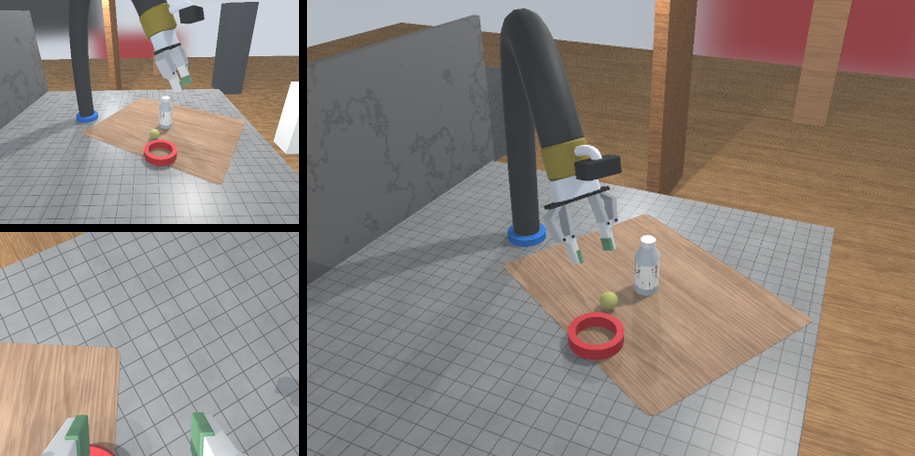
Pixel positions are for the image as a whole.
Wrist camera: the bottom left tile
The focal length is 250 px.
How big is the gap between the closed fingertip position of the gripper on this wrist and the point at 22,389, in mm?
314

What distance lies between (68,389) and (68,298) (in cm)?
15.2

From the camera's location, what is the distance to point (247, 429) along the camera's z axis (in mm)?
375

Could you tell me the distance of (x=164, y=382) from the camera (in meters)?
0.39

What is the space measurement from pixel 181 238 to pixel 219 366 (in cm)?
24.7

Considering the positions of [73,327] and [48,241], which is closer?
[73,327]

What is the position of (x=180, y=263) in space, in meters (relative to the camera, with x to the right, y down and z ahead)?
(0.056, -0.145, 0.445)

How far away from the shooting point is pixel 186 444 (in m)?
0.36

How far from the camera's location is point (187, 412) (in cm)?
37.7

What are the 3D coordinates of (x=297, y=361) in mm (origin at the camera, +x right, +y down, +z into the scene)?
(244, 29, 408)

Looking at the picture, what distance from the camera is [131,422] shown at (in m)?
0.37

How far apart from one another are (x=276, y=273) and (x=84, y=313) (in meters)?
0.35

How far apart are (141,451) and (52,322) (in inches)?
9.63

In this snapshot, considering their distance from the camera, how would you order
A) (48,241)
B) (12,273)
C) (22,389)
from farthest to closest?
(48,241)
(12,273)
(22,389)

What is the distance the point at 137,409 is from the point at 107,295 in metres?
0.20

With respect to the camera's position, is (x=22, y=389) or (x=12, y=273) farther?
(x=12, y=273)

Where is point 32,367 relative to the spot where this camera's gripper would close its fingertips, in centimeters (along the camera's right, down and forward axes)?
(-17.6, -0.7, 26.1)

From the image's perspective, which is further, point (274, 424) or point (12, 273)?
point (12, 273)

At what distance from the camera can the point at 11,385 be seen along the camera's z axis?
0.37 meters

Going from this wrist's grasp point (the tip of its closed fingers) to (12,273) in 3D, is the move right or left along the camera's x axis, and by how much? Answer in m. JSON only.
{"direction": "left", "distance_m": 0.229}

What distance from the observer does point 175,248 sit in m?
0.45

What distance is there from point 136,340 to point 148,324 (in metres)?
0.03

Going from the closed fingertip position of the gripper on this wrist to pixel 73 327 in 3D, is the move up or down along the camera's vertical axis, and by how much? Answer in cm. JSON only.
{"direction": "up", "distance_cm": 7.0}

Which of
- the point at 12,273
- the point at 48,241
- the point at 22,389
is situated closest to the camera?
the point at 22,389

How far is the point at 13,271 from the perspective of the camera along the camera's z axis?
1.389ft

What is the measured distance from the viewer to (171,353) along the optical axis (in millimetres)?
401

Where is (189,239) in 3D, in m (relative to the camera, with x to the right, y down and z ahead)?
(0.074, -0.194, 0.460)
